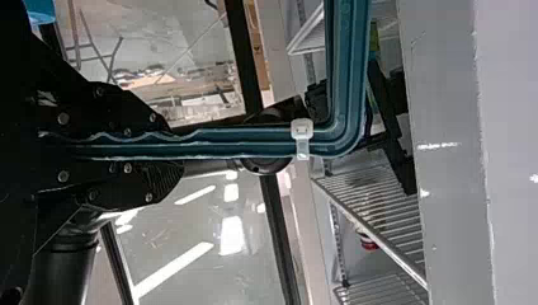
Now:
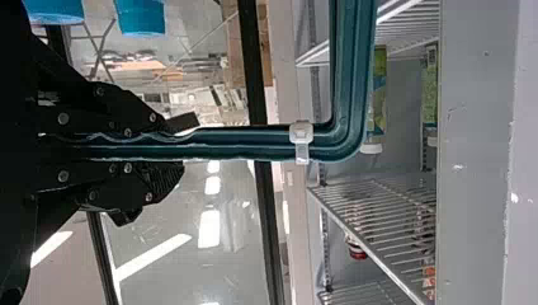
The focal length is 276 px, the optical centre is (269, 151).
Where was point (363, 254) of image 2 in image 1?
[374, 244]
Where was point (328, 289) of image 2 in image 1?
[344, 284]
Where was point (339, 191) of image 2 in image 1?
[344, 179]
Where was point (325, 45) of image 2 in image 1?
[309, 23]
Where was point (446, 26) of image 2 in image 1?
out of view
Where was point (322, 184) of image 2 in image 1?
[327, 175]
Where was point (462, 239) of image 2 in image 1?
[443, 193]
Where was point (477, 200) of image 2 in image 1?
[452, 140]
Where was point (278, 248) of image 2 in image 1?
[289, 246]
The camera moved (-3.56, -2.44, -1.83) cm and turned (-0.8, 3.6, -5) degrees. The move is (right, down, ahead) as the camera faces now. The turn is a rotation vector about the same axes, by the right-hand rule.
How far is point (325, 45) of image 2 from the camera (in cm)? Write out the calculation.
Same point in image 1: (309, 23)
Lens distortion: small
Corrected for the turn = (309, 23) rotated by (0.8, -3.6, 5) degrees = (303, 23)
Disparity in x = 303 - 325 = -22 px
Pixels from centre = 303 - 269 = 34 px
Depth = (focal length · move right - pixels from centre · move ahead) / disparity = (276 · (-3.56) - 34 · (-1.83)) / (-22) = (-982.56 - (-62.22)) / (-22) = -920.34 / (-22) = 41.8 cm
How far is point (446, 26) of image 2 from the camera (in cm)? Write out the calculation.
Same point in image 1: out of view, so can't triangulate
Depth by eye ≈ 14.3 cm
